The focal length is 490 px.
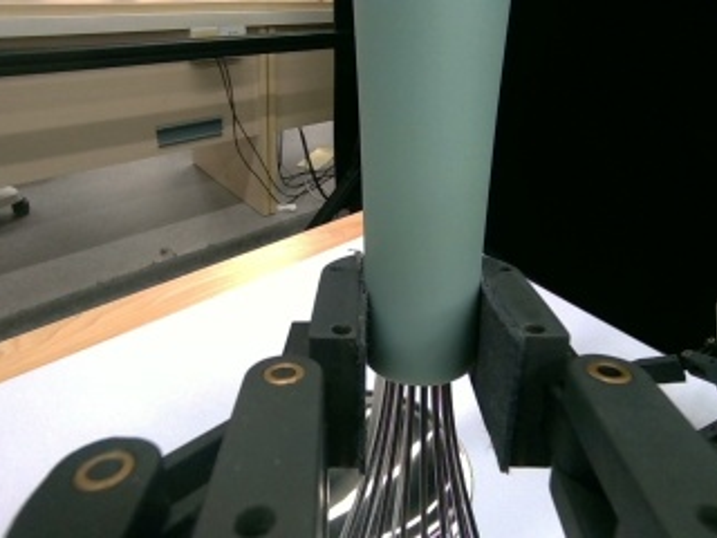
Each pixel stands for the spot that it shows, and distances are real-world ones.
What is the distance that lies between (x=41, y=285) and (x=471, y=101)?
1.633 meters

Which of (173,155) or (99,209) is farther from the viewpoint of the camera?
(173,155)

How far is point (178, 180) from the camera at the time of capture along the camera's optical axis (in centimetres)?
199.8

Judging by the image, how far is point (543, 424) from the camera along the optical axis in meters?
0.077

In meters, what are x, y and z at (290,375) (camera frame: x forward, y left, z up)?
(0.072, 0.010, -0.016)

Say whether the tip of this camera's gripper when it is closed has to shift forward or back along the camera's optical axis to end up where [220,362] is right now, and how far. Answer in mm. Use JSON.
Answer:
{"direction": "forward", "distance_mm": 331}

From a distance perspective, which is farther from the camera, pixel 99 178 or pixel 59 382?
pixel 99 178

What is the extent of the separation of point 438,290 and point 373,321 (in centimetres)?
1.5

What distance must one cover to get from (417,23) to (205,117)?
1.547 meters

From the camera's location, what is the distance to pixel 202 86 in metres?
1.429

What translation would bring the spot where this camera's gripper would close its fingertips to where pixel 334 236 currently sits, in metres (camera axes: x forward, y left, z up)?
(0.533, 0.042, 0.051)

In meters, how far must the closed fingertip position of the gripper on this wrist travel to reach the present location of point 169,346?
0.394

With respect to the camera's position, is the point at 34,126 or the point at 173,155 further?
the point at 173,155

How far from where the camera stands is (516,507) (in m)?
0.352

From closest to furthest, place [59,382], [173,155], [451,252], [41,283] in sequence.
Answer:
1. [451,252]
2. [59,382]
3. [41,283]
4. [173,155]

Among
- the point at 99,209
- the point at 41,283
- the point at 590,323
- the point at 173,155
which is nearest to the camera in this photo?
the point at 590,323

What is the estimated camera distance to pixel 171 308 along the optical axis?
513mm

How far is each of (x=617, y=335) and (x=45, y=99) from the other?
134.2 centimetres

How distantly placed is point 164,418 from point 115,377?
0.218 ft

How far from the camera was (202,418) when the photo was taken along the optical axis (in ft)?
1.294

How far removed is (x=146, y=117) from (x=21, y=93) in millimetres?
296

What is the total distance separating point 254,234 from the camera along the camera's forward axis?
5.649ft

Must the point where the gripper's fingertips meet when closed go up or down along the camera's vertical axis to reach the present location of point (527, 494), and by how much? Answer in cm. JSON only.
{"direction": "down", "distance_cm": 16.1}

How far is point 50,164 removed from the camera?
128.0cm

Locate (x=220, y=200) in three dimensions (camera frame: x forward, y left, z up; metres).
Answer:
(1.893, 0.533, 0.265)

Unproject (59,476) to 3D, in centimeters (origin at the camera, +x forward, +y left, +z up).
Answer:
(5.5, 3.4, -2.3)

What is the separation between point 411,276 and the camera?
86 millimetres
